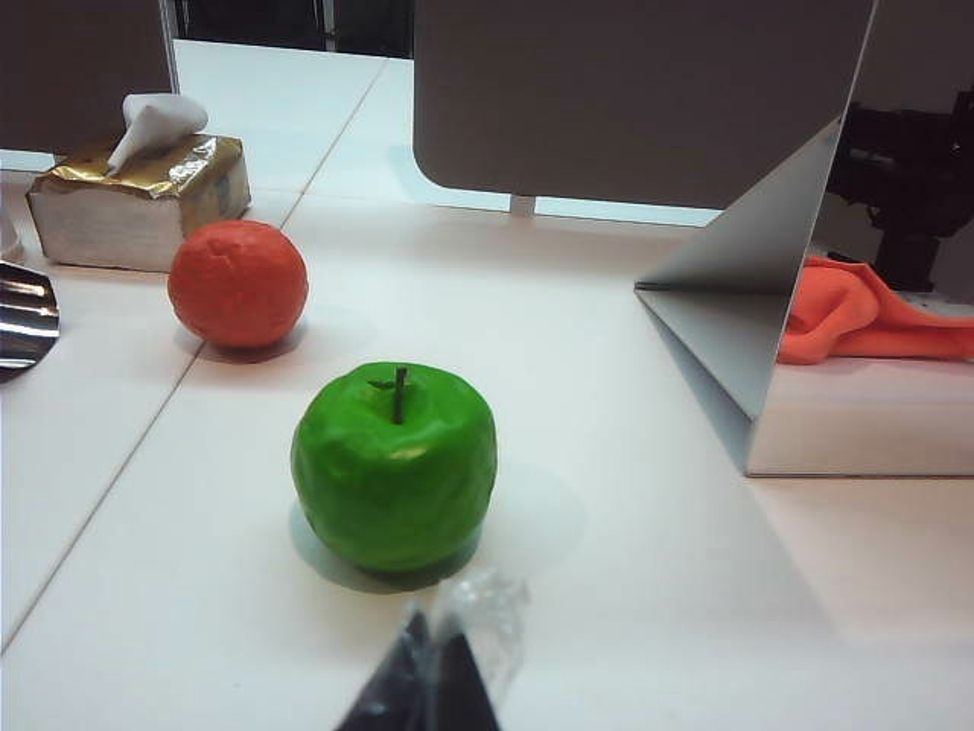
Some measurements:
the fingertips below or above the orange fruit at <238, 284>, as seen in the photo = below
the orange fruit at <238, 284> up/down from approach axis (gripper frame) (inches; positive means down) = 2.3
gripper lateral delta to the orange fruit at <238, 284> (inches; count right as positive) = -5.1
